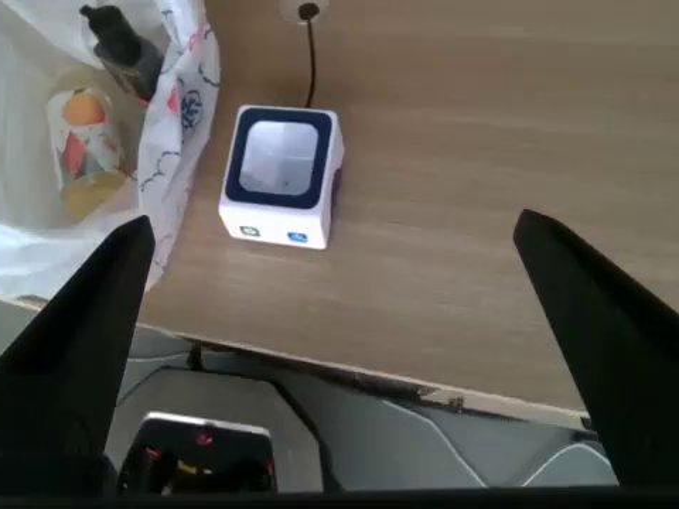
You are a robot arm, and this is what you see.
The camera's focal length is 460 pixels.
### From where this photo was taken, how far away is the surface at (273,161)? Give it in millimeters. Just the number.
400

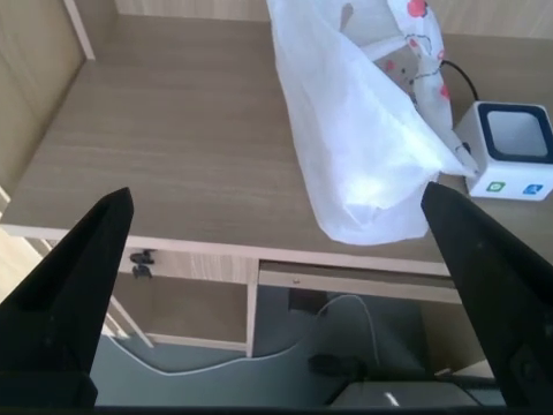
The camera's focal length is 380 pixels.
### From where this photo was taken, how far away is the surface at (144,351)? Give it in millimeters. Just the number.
1032

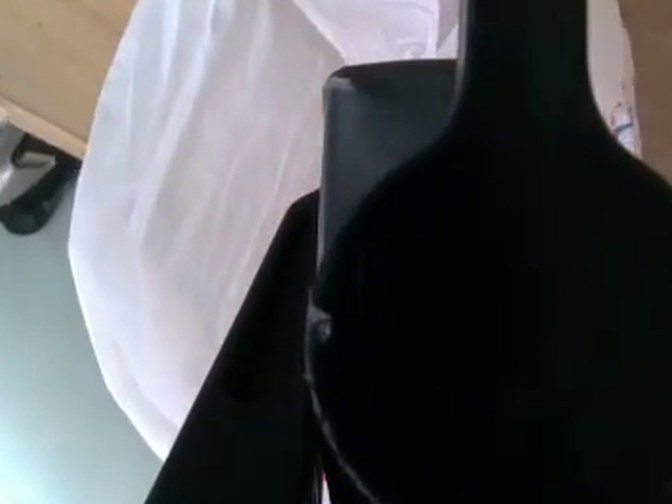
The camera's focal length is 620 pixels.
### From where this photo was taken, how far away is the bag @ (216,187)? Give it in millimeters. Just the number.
348

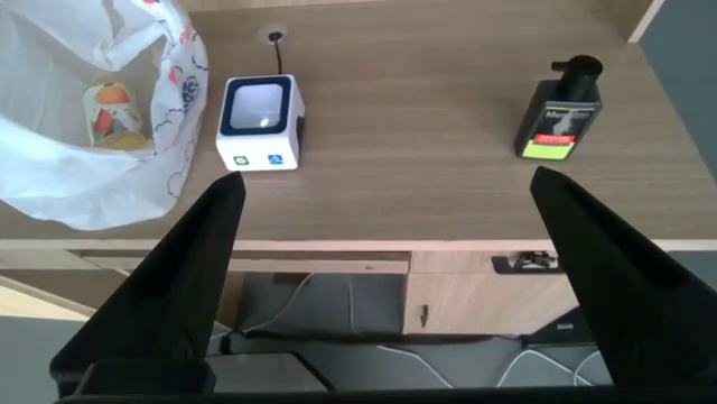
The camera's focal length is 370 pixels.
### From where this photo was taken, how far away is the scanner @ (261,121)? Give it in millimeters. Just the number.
453

